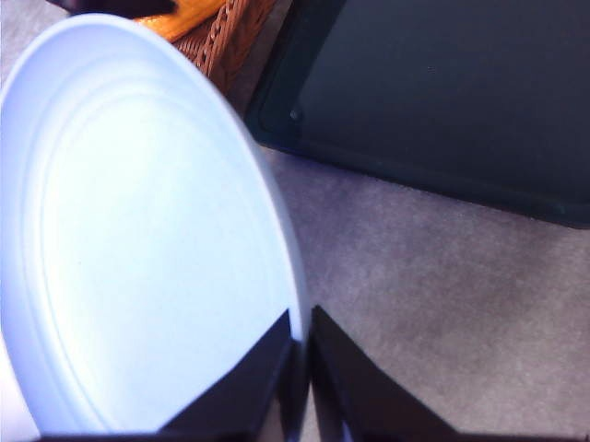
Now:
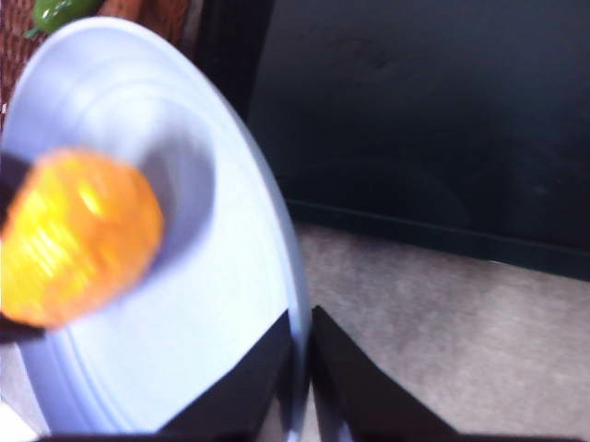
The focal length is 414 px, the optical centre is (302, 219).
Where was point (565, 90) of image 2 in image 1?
[552, 104]
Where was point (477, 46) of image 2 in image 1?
[500, 67]
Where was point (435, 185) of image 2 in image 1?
[455, 152]
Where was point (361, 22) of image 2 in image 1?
[421, 36]
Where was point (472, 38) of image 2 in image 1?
[498, 61]
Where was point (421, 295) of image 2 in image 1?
[431, 226]
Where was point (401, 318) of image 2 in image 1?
[412, 241]
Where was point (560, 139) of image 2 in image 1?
[544, 133]
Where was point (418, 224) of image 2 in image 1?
[439, 176]
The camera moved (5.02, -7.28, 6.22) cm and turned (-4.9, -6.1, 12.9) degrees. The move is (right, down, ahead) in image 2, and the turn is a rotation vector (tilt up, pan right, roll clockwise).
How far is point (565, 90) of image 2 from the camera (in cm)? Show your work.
Same point in image 1: (552, 104)
Lens distortion: small
With the camera's turn undone = (552, 104) rotated by (4.9, 6.1, -12.9) degrees = (586, -10)
Shift in y = -10 - 90 = -100 px
Pixels from centre = -10 - 219 = -229 px
Depth = (focal length * move down - pixels from centre * move ahead) / shift = (414 * (-7.28) - (-229) * 6.22) / (-100) = (-3013.92 - (-1424.38)) / (-100) = -1589.54 / (-100) = 15.9 cm
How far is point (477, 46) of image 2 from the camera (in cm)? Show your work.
Same point in image 1: (500, 67)
Lens distortion: small
With the camera's turn undone = (500, 67) rotated by (4.9, 6.1, -12.9) degrees = (519, -35)
Shift in y = -35 - 46 = -81 px
Pixels from centre = -35 - 219 = -254 px
Depth = (focal length * move down - pixels from centre * move ahead) / shift = (414 * (-7.28) - (-254) * 6.22) / (-81) = (-3013.92 - (-1579.88)) / (-81) = -1434.04 / (-81) = 17.7 cm
